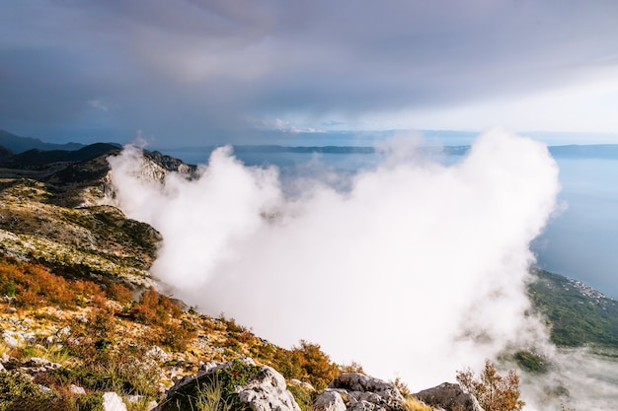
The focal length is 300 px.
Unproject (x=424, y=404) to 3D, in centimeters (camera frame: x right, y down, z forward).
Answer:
(571, 981, 1496)

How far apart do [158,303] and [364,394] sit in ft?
87.8

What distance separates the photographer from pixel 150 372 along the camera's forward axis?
12.4 meters

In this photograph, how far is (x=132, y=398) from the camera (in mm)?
9820

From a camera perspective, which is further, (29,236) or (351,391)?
(29,236)

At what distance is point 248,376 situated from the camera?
32.1 ft

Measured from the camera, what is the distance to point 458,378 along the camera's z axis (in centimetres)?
2062

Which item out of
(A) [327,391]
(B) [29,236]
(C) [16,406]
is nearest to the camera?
(C) [16,406]

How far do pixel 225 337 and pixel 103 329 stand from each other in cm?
1254

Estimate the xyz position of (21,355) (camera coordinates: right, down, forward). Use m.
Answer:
(-11.61, 6.05, 12.27)

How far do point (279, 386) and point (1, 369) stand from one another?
8421 millimetres

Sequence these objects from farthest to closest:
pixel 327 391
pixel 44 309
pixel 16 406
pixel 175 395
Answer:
pixel 44 309, pixel 327 391, pixel 175 395, pixel 16 406

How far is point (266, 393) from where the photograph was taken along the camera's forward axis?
351 inches

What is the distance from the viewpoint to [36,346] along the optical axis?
14.0m

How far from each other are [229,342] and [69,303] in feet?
41.3

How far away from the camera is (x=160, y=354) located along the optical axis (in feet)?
58.8

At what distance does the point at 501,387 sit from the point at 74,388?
76.8 ft

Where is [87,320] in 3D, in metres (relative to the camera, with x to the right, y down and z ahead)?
(-14.60, 7.61, 20.03)

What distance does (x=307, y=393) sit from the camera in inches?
527

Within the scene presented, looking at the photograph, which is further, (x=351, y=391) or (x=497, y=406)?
(x=497, y=406)

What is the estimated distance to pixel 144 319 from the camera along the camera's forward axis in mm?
25547

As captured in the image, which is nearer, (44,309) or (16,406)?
(16,406)

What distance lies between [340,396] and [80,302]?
22.9 m
